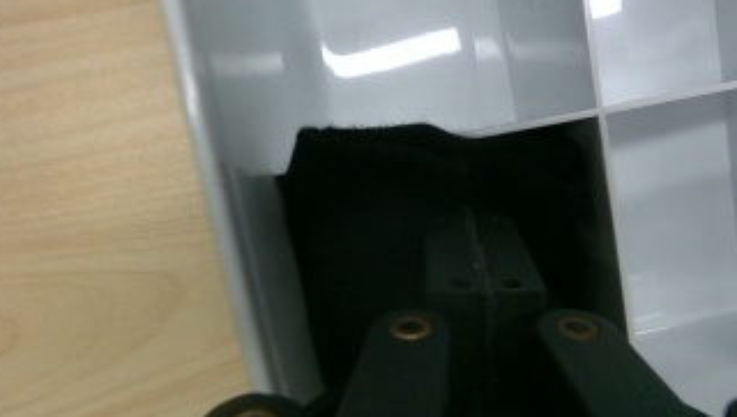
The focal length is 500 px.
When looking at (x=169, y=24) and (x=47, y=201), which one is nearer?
(x=169, y=24)

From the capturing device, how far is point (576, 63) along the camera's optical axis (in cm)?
9.1

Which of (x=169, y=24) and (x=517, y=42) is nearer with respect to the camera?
(x=169, y=24)

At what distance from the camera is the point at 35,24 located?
0.14 meters

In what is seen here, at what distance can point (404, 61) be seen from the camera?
0.453 ft

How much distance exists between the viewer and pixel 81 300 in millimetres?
150

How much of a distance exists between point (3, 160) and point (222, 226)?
11.3cm

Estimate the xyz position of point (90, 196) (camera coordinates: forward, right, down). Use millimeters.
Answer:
(146, -76, -3)

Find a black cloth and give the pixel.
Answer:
(390, 187)

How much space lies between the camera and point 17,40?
14.1 centimetres

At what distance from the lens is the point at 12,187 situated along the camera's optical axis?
0.15 meters

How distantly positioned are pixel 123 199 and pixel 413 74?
8.8 centimetres

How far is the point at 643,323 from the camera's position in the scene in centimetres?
14.4

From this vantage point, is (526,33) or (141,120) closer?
(526,33)

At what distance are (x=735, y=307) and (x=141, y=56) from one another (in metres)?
0.19

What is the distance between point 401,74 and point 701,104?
3.44 inches

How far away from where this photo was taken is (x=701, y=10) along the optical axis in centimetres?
13.3

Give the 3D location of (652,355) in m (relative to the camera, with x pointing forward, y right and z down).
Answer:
(0.138, 0.083, 0.043)
